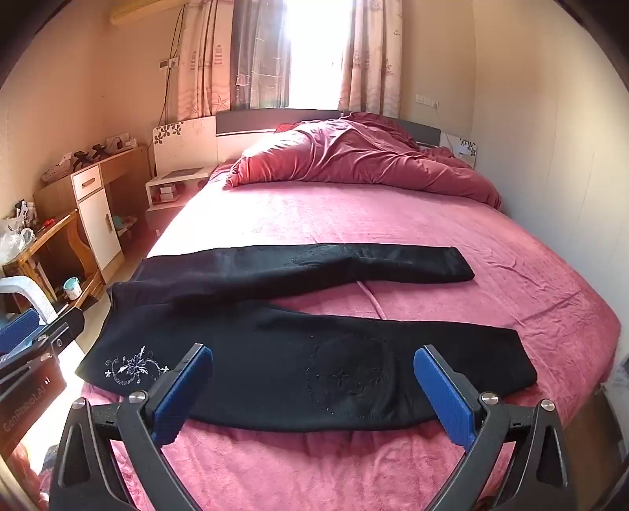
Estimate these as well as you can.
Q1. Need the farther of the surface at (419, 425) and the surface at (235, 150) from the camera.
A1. the surface at (235, 150)

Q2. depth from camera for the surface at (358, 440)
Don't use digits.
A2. twenty-four centimetres

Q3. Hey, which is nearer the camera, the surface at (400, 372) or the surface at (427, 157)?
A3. the surface at (400, 372)

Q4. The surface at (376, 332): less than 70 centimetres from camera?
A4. yes

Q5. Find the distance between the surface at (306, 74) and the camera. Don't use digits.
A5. one hundred forty centimetres

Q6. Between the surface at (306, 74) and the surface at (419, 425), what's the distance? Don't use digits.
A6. two hundred ten centimetres

